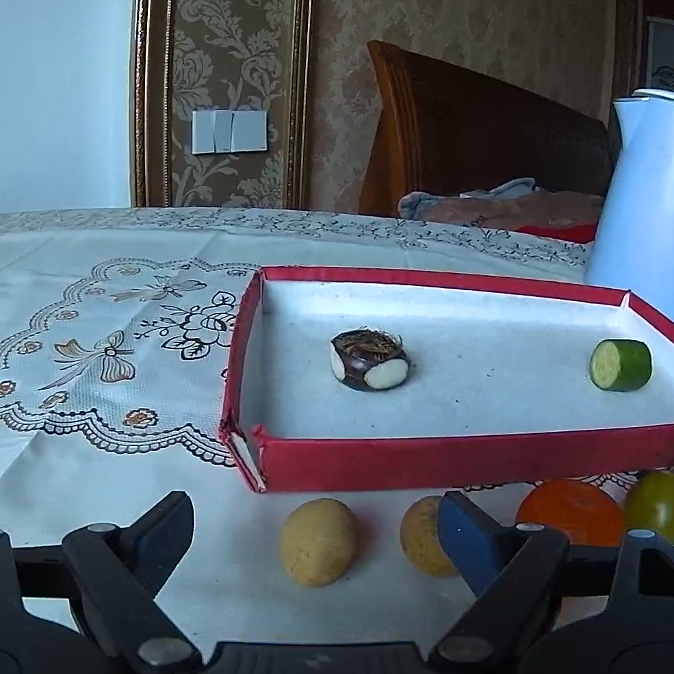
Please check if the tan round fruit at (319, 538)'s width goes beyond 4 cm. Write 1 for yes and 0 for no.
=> 0
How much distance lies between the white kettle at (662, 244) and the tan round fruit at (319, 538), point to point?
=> About 44 cm.
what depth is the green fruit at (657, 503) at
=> 17 cm, roughly.
